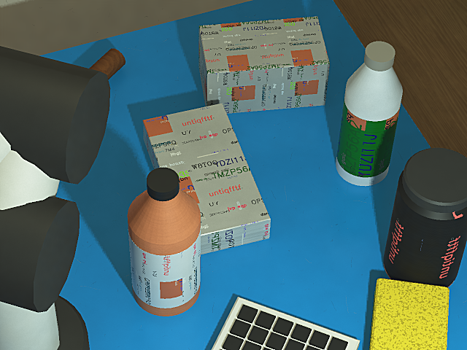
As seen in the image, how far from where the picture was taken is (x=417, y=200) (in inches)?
46.41

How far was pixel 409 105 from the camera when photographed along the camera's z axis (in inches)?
103.99

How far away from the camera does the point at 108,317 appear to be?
125.8 centimetres

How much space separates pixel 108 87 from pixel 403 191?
1.014 feet

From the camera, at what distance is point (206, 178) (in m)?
1.33

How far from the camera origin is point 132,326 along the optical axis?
1.25m

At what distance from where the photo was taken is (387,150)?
4.397 ft

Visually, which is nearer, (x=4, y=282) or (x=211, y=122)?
(x=4, y=282)

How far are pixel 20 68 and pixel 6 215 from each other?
4.79 inches

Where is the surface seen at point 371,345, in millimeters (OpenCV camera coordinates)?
(134, 165, 1211)

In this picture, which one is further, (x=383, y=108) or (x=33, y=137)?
(x=383, y=108)

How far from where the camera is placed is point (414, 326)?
48.23 inches

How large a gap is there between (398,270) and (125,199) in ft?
1.00

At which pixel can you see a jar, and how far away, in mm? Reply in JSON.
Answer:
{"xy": [428, 219], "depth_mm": 1184}

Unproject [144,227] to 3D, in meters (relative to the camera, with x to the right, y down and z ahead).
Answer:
(-0.083, 0.049, 1.166)

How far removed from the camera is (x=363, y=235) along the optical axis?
4.368 feet

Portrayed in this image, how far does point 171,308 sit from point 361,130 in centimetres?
27.2
